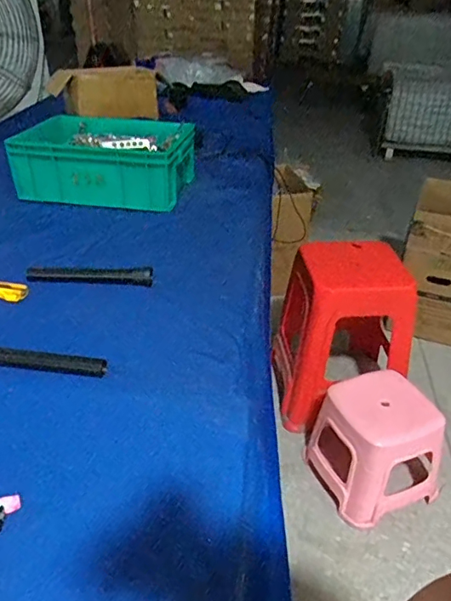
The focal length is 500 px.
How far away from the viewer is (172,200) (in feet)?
3.995

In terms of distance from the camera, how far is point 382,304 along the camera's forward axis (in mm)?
1405

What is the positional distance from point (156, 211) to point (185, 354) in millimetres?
586

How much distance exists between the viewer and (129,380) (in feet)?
2.206

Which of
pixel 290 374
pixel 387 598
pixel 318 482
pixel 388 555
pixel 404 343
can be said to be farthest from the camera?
pixel 404 343

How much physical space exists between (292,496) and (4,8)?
64.93 inches

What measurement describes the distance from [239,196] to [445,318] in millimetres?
865

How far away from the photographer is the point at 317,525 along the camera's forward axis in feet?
4.152

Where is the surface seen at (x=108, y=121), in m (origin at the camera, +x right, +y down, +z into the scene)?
(-0.321, -0.491, 1.384)

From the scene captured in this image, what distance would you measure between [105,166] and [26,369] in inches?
24.65

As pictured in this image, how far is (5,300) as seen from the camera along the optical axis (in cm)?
85.2

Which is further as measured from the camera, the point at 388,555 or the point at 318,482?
the point at 318,482

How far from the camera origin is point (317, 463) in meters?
1.394

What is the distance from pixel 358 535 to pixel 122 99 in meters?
1.458

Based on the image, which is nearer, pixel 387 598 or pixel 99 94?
pixel 387 598

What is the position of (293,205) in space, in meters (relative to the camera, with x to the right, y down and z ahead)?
(0.243, -0.341, 1.786)

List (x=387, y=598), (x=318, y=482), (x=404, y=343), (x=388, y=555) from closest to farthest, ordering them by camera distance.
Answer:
(x=387, y=598)
(x=388, y=555)
(x=318, y=482)
(x=404, y=343)

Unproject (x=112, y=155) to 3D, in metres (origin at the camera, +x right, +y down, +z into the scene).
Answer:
(-0.263, -0.340, 1.175)

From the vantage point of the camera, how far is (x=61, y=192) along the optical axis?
49.14 inches

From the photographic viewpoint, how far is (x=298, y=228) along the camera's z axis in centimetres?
181.3

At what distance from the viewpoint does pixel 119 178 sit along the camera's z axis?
118.6cm

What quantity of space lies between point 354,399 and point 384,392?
0.101 m

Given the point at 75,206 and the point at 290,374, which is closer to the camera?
the point at 75,206
